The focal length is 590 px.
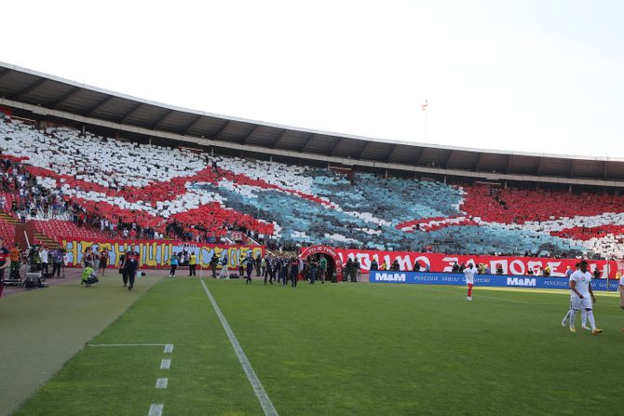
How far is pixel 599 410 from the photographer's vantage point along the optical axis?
24.0 ft

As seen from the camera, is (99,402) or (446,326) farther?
(446,326)

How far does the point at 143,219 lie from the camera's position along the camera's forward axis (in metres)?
47.6

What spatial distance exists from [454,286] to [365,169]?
31813 millimetres

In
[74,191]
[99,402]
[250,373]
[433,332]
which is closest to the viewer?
[99,402]

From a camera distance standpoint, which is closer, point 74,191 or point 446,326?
point 446,326

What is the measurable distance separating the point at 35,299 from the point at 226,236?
2755 cm

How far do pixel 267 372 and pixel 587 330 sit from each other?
36.9 feet

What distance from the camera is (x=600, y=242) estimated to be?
60469mm

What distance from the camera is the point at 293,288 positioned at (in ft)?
100

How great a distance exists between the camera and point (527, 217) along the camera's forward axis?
216 ft

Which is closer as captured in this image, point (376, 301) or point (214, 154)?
point (376, 301)

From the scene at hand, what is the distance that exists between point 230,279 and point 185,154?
1150 inches

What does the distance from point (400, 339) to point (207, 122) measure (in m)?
52.3

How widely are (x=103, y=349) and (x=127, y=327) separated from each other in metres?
3.02

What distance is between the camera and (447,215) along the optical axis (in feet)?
210

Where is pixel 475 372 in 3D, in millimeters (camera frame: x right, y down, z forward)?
(2640, 2663, 9477)

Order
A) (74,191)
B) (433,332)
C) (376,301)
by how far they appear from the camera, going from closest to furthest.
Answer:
(433,332)
(376,301)
(74,191)

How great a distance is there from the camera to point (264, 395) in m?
7.45

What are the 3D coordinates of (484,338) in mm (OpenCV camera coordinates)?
(4035, 3045, 13703)

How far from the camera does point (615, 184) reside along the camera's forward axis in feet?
232

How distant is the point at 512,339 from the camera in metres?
13.7

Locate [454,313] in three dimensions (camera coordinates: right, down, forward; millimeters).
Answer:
(4823, 3574, 19922)
